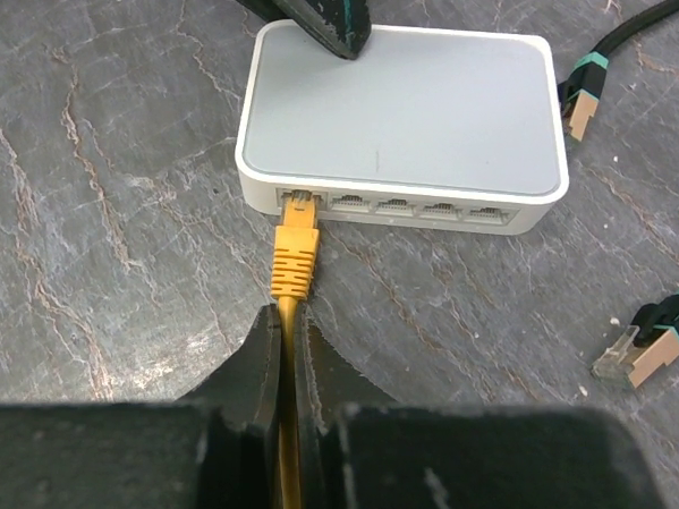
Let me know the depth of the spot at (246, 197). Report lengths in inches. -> 6.4
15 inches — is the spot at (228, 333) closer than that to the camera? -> yes
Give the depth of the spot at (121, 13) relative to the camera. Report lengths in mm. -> 204
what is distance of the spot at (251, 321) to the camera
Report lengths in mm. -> 153
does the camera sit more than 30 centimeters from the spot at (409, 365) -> no
